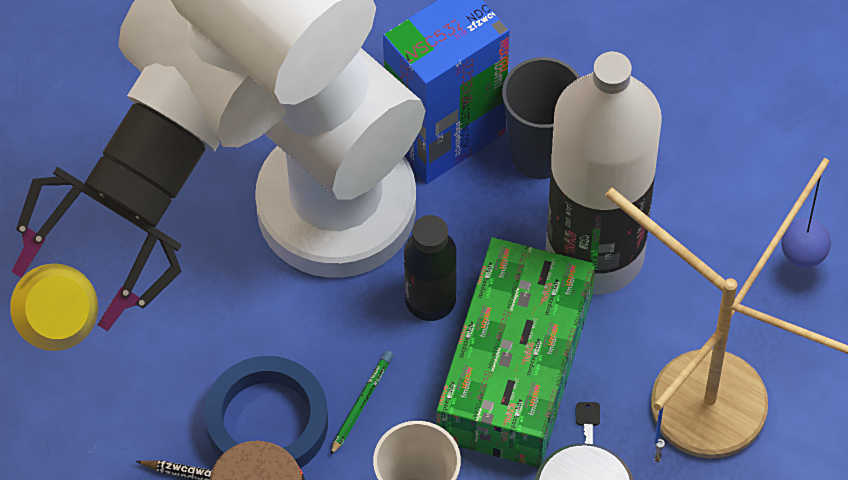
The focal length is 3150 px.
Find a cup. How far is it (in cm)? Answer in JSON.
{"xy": [54, 307], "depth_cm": 246.1}
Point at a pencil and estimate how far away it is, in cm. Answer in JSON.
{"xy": [178, 469], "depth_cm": 267.6}
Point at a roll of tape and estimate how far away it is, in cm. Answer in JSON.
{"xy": [268, 374], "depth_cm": 271.1}
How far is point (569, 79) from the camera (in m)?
2.756
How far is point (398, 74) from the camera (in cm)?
271.0
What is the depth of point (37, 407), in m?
2.715
